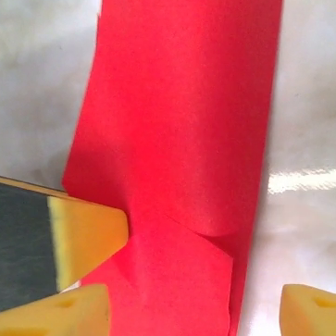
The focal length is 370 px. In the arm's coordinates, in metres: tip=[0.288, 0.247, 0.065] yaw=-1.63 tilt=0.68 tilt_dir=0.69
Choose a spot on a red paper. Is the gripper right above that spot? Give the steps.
Red paper: pixel (176, 123)
Where the gripper would land: (264, 256)
Gap right in the image ≈ -0.033 m
Gap up in the image ≈ 0.054 m
Image right, in the arm's axes = (cos(yaw), sin(yaw)) = (cos(-1.63), sin(-1.63)) = (-0.059, -0.998)
Image up, in the arm's axes = (-sin(yaw), cos(yaw)) = (0.998, -0.059)
Move = gap right × image right + gap up × image up = -0.033 × (-0.059, -0.998) + 0.054 × (0.998, -0.059) = (0.056, 0.030) m
Goal = tip + move = (0.288, 0.247) + (0.056, 0.030) = (0.344, 0.277) m
Distance to move = √(0.056² + 0.030²) = 0.064 m
Lined up (within 0.02 m)? 0.064 ≥ 0.02, so no
